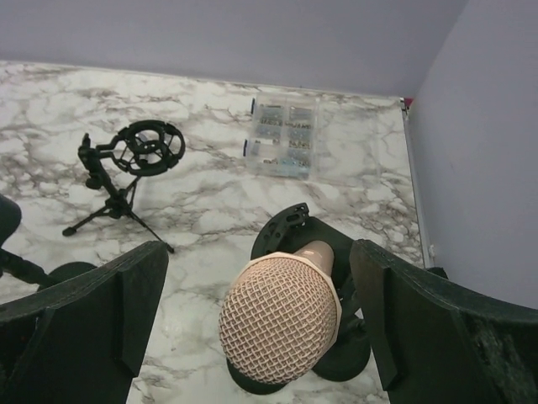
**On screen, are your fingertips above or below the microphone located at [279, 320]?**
above

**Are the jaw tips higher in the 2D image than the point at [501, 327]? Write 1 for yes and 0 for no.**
1

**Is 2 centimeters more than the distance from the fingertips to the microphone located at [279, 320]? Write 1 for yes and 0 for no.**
0

